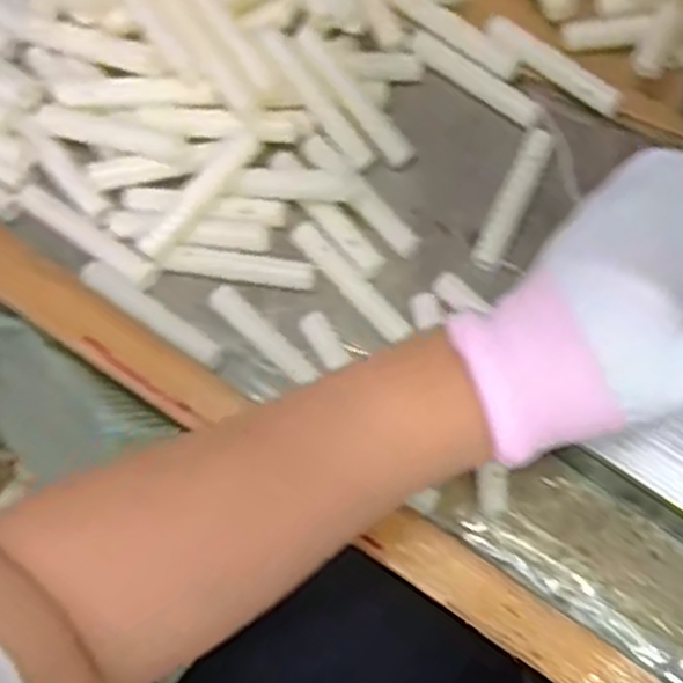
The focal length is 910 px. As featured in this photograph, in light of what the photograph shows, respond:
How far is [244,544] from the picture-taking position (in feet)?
1.072

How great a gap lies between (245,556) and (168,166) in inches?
9.10

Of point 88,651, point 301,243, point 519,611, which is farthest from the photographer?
point 301,243

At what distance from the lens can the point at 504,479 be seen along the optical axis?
0.420 m

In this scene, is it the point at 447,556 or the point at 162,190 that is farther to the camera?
the point at 162,190

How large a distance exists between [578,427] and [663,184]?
8.4cm

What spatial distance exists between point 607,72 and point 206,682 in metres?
0.393

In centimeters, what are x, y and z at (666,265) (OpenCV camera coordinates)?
(10.4, -2.5, 28.4)

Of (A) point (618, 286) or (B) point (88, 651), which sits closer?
(A) point (618, 286)

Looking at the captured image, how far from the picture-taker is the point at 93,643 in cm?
33.2

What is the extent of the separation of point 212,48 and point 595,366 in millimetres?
290

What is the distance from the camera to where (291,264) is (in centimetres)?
47.7

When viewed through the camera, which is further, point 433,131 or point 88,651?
point 433,131

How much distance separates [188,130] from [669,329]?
0.940 feet

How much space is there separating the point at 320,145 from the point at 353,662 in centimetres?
28.6

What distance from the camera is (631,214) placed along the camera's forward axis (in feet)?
0.951

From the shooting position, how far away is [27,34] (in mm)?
514

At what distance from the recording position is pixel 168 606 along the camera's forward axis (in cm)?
33.2

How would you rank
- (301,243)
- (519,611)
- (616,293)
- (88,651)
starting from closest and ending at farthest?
(616,293)
(88,651)
(519,611)
(301,243)

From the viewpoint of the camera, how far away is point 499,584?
0.397 m

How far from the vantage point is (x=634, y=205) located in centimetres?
29.0

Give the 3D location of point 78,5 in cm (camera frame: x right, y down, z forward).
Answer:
(-13.0, -16.9, 50.9)

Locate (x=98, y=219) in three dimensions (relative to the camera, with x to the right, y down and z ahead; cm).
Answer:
(-11.8, -5.9, 49.0)
